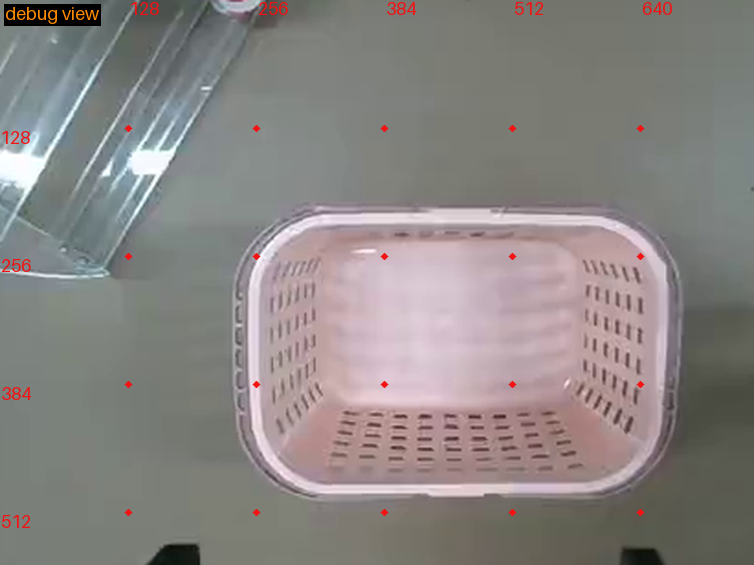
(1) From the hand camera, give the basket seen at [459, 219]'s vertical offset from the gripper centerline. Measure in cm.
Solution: up by 8.1
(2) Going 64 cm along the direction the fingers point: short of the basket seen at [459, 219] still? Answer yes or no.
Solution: no
